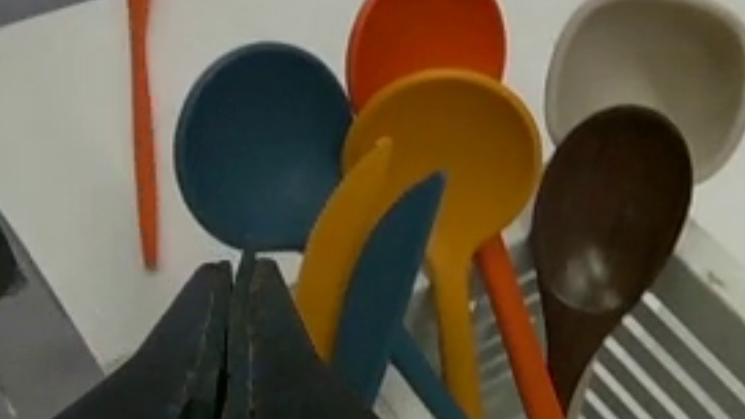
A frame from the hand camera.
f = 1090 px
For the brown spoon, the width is 3.1 centimeters.
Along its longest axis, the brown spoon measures 5.6 centimeters.
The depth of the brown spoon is 23.6 centimeters.
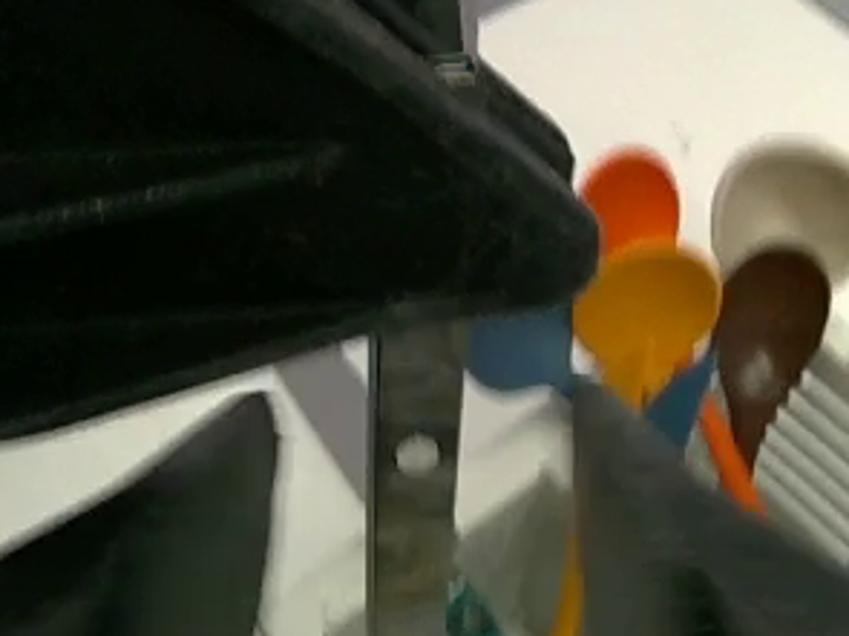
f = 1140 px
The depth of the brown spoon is 32.3 centimeters.
